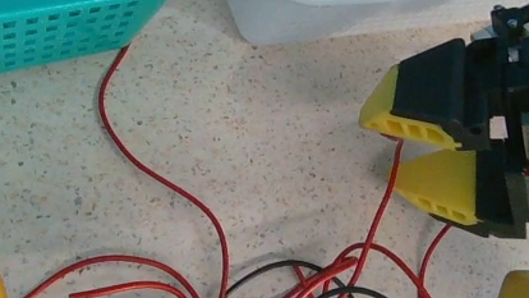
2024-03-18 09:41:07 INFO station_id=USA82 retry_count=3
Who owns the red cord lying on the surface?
Can't tell from the photo.
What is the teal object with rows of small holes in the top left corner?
A plastic basket or bin
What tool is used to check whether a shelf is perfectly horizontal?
A spirit level
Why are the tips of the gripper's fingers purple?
The gripper's fingertips are yellow, not purple.
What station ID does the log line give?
USA82
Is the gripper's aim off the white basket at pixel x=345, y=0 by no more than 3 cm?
no
